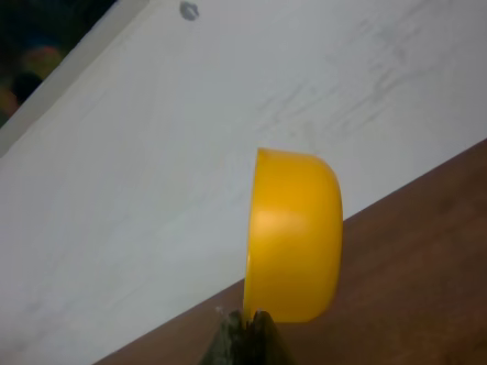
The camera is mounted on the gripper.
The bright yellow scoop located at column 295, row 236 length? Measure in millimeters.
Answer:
Approx. 54 mm
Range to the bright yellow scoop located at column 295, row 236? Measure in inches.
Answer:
Approx. 4.1 in
